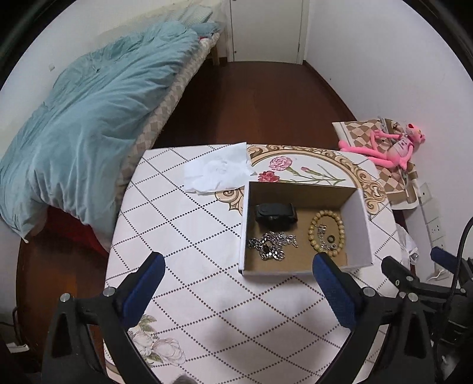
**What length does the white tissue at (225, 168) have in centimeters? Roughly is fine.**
13

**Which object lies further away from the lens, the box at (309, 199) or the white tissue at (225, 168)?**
white tissue

